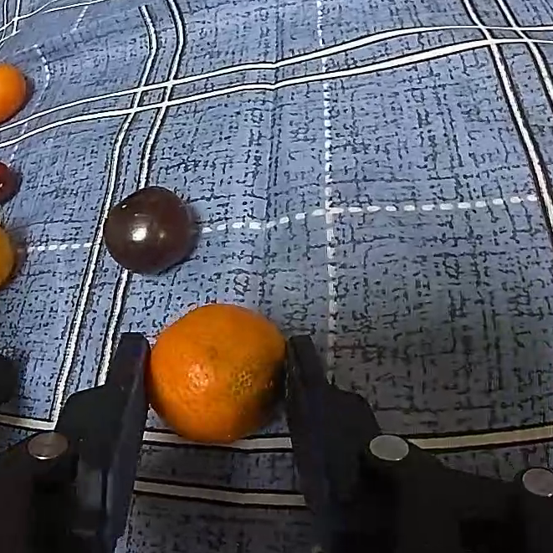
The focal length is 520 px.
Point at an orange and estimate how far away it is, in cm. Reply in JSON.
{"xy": [216, 371], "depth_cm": 10.2}
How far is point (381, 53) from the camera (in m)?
0.19
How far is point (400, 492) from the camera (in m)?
0.07
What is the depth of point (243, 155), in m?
0.19
